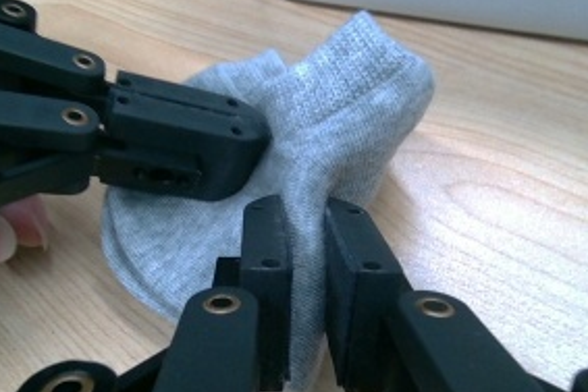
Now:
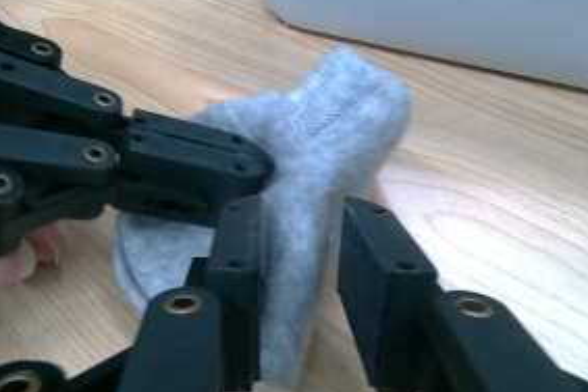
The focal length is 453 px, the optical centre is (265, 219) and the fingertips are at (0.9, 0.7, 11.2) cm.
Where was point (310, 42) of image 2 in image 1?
[310, 13]
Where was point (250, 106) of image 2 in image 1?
[246, 69]
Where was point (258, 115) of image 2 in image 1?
[256, 79]
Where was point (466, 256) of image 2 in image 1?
[490, 227]
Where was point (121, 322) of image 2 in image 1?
[117, 314]
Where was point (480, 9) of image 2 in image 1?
out of view
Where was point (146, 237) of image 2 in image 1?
[138, 215]
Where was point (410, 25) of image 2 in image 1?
out of view
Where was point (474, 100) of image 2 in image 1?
[490, 63]
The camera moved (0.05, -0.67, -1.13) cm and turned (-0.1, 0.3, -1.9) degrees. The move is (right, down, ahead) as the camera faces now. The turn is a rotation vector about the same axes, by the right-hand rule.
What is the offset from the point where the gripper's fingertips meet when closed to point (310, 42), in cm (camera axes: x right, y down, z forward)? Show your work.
Match in image 1: (310, 13)
Lens distortion: small
Corrected for the turn = (310, 13) rotated by (0.1, -0.3, 1.9) degrees = (314, 14)
Disparity in y = 14 - 42 = -28 px
Pixels from centre = 14 - 219 = -205 px
Depth = (focal length · move down - pixels from centre · move ahead) / disparity = (453 · (-0.67) - (-205) · (-1.13)) / (-28) = (-303.51 - 231.65) / (-28) = -535.16 / (-28) = 19.1 cm
Right of the camera = (x - centre x) · depth / focal length = (310 - 265) · 19.1 / 453 = 1.9 cm
Down from the camera = (y - centre y) · depth / focal length = (42 - 219) · 19.1 / 453 = -7.5 cm
From the fingertips = (right, down, depth) - fingertips = (1.9, -7.5, 19.1) - (0.9, 0.7, 11.2) = (1.0, -8.2, 7.9) cm
Between the fingers? no
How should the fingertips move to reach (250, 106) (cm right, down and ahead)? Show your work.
Match in image 1: (246, 69)
Lens distortion: small
Corrected for the turn = (246, 69) rotated by (0.1, -0.3, 1.9) degrees = (249, 68)
Disparity in y = 68 - 106 = -38 px
Pixels from centre = 68 - 219 = -151 px
Depth = (focal length · move down - pixels from centre · move ahead) / disparity = (453 · (-0.67) - (-151) · (-1.13)) / (-38) = (-303.51 - 170.63) / (-38) = -474.14 / (-38) = 12.5 cm
Right of the camera = (x - centre x) · depth / focal length = (250 - 265) · 12.5 / 453 = -0.4 cm
Down from the camera = (y - centre y) · depth / focal length = (106 - 219) · 12.5 / 453 = -3.1 cm
From the fingertips = (right, down, depth) - fingertips = (-0.4, -3.1, 12.5) - (0.9, 0.7, 11.2) = (-1.3, -3.8, 1.3) cm
Between the fingers? no
